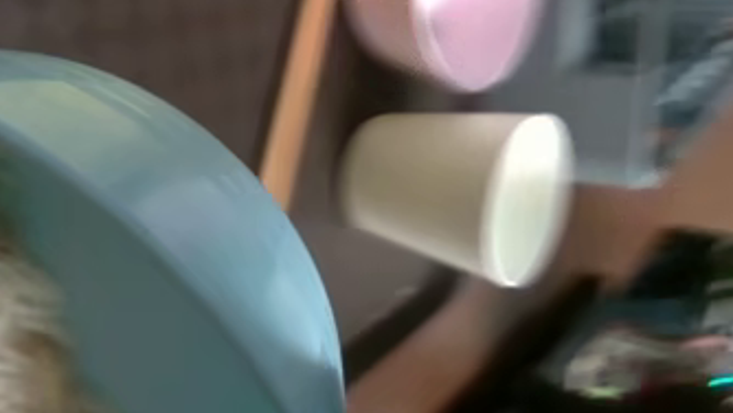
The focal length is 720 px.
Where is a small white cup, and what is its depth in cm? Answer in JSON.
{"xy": [453, 179], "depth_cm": 29.2}
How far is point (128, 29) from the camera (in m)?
0.23
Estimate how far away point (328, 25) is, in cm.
31.6
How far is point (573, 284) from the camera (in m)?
0.66
